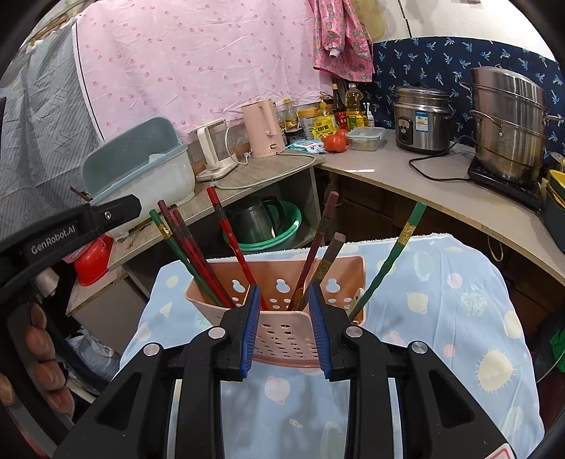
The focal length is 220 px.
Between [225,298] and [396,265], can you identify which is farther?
[396,265]

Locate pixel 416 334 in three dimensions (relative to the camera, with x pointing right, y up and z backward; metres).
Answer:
(0.186, -0.136, -0.246)

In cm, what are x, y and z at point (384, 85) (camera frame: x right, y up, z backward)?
(53.6, 81.5, -87.4)

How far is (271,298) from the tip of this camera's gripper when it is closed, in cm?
14.8

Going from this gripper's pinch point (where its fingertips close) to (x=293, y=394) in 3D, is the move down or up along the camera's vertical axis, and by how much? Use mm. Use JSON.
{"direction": "down", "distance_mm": 168}

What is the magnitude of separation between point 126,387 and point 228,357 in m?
0.04

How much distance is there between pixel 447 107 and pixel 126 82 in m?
1.25

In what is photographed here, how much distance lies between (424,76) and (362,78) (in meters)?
0.35

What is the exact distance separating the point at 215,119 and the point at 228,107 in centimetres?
8.2

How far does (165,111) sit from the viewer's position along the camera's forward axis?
66.9 cm

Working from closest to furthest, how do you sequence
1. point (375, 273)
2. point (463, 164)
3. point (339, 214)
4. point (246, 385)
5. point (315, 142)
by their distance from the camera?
1. point (246, 385)
2. point (375, 273)
3. point (463, 164)
4. point (315, 142)
5. point (339, 214)

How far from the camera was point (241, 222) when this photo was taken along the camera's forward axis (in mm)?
864

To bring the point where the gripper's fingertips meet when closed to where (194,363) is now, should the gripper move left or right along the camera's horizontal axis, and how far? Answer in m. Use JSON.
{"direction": "left", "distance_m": 0.030}

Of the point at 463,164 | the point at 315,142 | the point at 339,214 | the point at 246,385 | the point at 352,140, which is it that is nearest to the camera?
the point at 246,385

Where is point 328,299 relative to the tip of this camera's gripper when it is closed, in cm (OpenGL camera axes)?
(5.2, -3.9, -12.5)

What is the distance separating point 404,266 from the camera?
13.13 inches

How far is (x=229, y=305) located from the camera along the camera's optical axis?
261mm

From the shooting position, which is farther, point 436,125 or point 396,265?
point 436,125

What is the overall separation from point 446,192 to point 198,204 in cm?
72.2

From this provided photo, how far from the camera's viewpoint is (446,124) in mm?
569

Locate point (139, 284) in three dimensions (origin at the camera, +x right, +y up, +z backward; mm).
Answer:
(-489, -157, -610)

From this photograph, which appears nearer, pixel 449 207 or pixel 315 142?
pixel 449 207

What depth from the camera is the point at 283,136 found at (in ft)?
3.13

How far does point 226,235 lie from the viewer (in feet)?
0.77

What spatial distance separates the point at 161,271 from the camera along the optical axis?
19.54 inches

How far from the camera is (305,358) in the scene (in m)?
0.25

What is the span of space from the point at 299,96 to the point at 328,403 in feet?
4.09
